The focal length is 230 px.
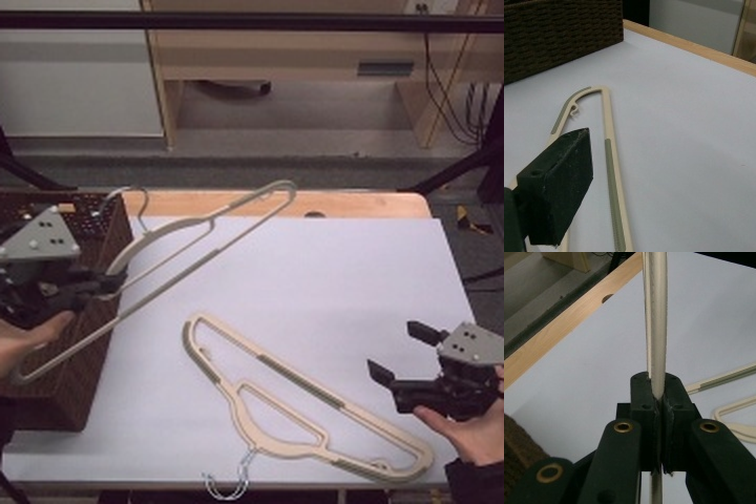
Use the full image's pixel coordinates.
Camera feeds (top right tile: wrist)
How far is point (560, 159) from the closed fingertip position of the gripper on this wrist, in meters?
0.056

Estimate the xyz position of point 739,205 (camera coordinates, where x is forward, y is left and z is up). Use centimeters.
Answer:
(23.6, -12.0, -8.7)

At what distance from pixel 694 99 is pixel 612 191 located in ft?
0.710

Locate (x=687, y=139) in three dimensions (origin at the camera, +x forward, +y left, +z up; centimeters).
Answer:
(31.7, -8.2, -1.9)

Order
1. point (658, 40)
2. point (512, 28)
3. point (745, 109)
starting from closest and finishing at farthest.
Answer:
1. point (745, 109)
2. point (512, 28)
3. point (658, 40)

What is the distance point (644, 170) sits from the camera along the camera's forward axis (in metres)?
0.282

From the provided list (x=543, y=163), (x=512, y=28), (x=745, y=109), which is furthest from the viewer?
(x=512, y=28)

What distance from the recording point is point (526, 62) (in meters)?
0.446

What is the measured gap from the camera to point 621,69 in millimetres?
473

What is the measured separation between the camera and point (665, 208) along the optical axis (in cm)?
24.3

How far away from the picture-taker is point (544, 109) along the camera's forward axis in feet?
1.273

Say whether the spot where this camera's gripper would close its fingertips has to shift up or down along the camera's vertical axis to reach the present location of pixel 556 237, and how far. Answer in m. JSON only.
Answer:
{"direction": "down", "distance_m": 0.029}

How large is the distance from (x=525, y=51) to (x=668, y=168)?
0.338 meters

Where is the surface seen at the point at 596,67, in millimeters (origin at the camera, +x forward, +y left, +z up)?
(483, 68, 120)

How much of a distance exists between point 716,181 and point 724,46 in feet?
4.859

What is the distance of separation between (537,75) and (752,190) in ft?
1.395

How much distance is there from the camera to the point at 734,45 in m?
1.447

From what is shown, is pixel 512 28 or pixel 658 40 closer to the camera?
pixel 512 28

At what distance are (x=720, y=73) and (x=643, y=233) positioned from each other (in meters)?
0.351

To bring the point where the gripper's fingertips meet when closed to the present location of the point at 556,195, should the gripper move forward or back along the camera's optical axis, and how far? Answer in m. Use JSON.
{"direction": "back", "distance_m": 0.036}

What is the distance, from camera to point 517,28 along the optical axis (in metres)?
0.412

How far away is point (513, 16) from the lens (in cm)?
39.9

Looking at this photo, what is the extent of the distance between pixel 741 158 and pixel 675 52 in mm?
320

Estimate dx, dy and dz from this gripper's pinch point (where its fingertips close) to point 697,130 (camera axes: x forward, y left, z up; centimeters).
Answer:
(21.7, -7.7, 0.0)

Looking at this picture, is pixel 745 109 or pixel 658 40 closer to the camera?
pixel 745 109

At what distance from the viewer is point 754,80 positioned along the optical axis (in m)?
0.417

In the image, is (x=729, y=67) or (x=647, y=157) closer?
(x=647, y=157)
